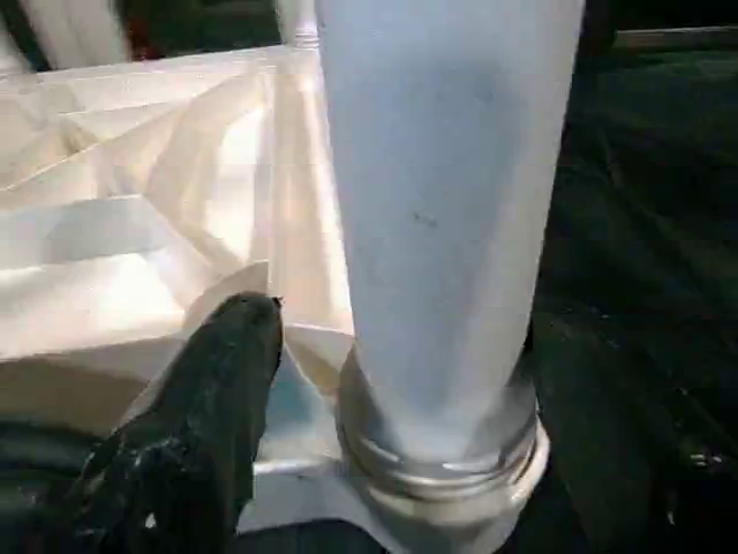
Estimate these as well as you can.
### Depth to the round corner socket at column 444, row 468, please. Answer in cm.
9.4 cm

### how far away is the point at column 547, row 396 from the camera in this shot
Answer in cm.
8.9 cm

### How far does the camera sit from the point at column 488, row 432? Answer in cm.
9.1 cm

